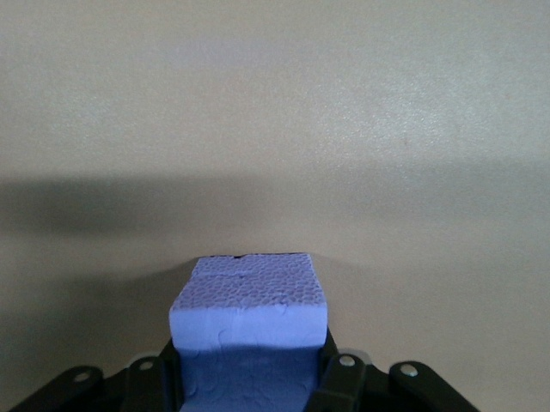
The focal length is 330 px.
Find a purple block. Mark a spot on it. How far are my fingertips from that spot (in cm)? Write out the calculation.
Where the fingertips would meet: at (255, 328), depth ≈ 16.4 cm
Purple block: at (249, 322), depth ≈ 12.2 cm
Ahead = object depth - fingertip depth = 12.2 - 16.4 = -4.2 cm
Right of the fingertips ≈ 0.1 cm
Down from the fingertips ≈ -1.8 cm
Total distance = √(ahead² + right² + down²) = √((-4.2)² + 0.1² + (-1.8)²) = 4.6 cm
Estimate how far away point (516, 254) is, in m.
0.184
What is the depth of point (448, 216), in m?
0.179
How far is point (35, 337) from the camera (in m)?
0.177
